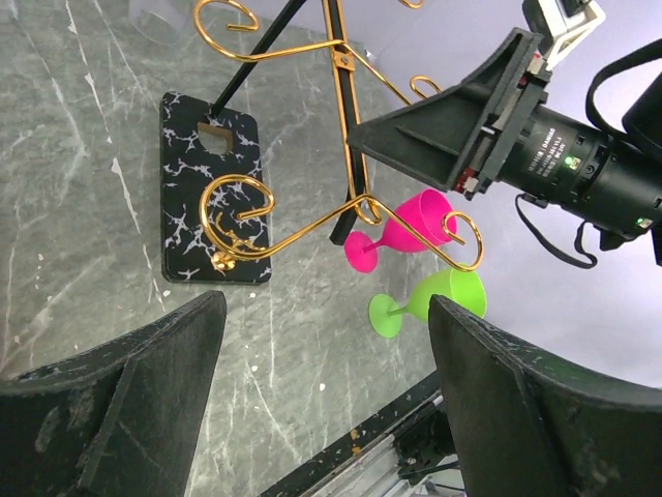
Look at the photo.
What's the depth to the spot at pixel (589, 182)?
About 260 mm.
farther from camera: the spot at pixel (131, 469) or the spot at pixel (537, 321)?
The spot at pixel (537, 321).
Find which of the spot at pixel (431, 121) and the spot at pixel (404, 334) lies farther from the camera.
The spot at pixel (404, 334).
